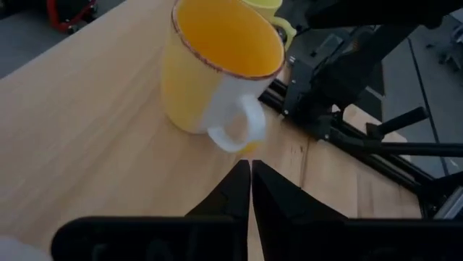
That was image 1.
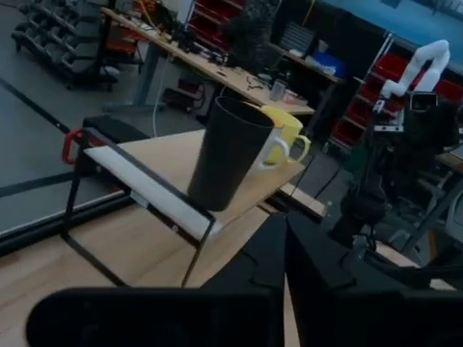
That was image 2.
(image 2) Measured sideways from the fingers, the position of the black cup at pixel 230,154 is 4.6 centimetres to the left.
